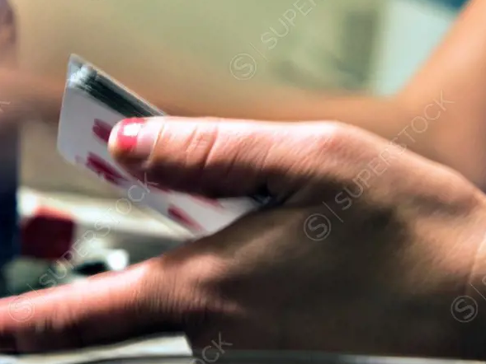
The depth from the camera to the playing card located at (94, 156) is 11.9 inches.
